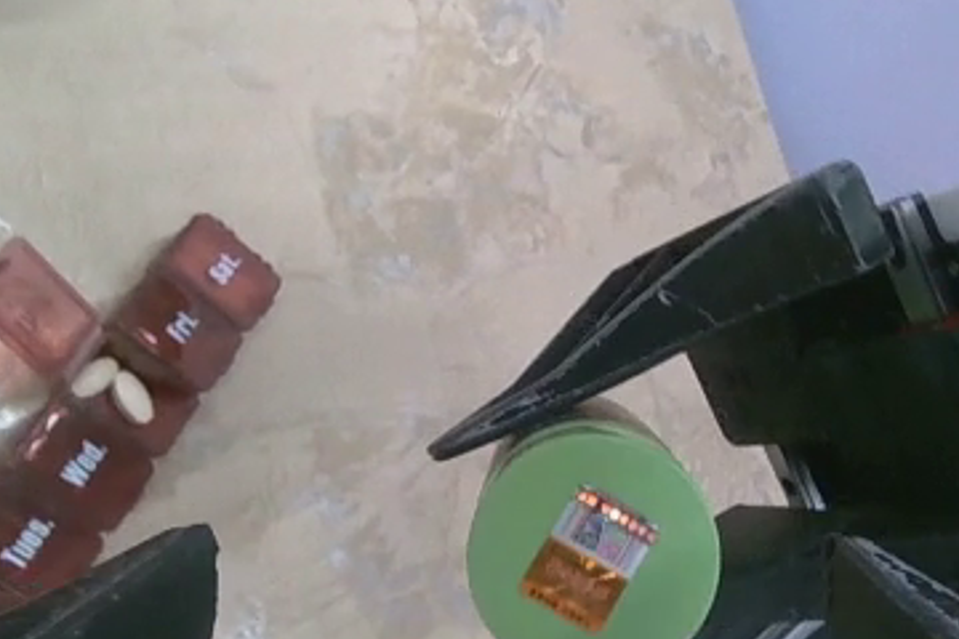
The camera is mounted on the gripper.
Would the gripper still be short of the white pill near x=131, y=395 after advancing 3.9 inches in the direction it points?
yes
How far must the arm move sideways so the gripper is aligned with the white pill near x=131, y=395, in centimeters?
left: 13.8 centimeters
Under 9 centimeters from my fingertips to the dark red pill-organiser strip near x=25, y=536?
no
